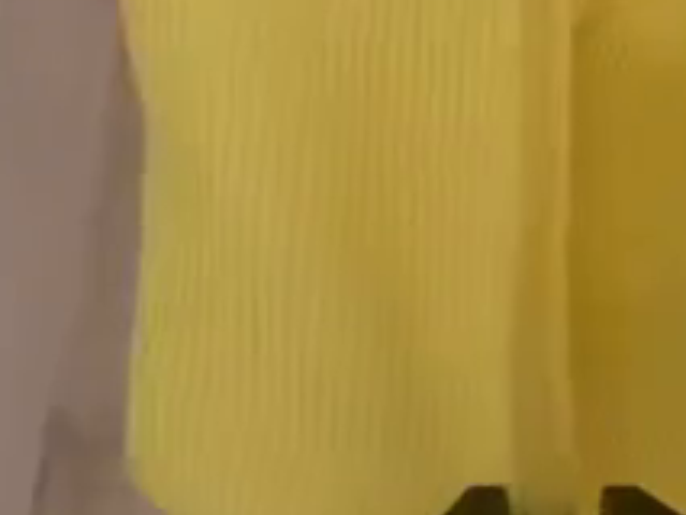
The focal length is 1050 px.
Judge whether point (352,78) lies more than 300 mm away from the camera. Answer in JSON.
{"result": false}
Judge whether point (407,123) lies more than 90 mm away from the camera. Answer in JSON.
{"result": true}
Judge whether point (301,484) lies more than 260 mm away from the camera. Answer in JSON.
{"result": false}
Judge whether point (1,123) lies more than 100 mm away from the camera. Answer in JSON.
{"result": true}
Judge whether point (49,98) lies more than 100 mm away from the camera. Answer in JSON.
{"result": true}
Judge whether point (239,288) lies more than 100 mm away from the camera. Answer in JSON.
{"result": true}
